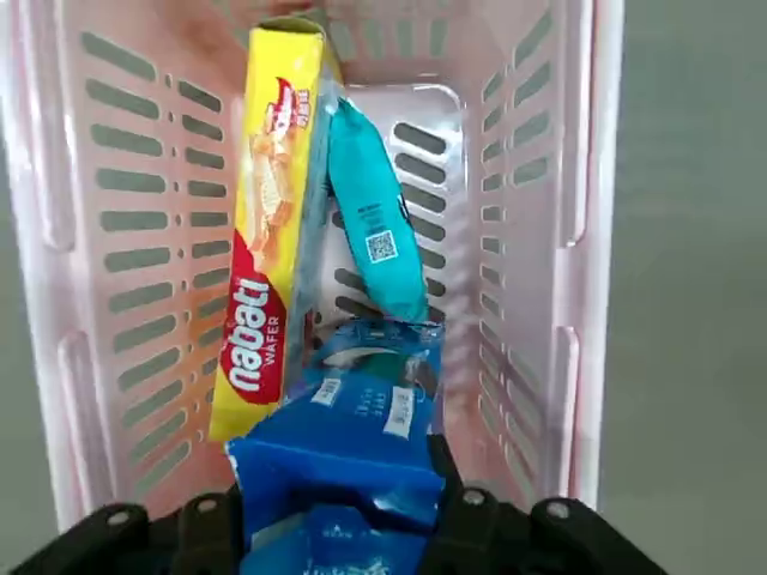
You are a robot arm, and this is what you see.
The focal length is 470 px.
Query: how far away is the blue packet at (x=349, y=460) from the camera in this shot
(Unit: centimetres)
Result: 12
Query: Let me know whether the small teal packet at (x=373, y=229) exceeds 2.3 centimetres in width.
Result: Yes
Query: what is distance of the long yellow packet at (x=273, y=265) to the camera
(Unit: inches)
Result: 8
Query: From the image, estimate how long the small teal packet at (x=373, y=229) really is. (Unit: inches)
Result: 5
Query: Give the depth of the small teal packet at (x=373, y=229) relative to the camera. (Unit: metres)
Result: 0.25
